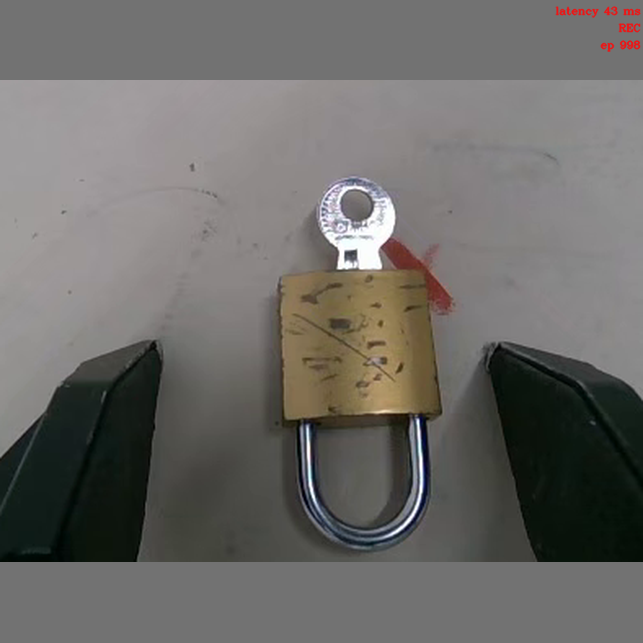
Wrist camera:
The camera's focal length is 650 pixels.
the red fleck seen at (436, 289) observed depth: 10.4 cm
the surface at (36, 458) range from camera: 6.6 cm
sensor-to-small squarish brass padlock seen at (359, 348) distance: 9.4 cm
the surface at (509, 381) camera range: 9.7 cm
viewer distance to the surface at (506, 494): 9.5 cm
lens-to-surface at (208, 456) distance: 9.3 cm
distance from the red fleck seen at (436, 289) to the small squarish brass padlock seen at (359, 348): 1.9 cm
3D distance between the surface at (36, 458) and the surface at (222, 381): 3.5 cm
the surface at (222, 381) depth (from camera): 9.7 cm
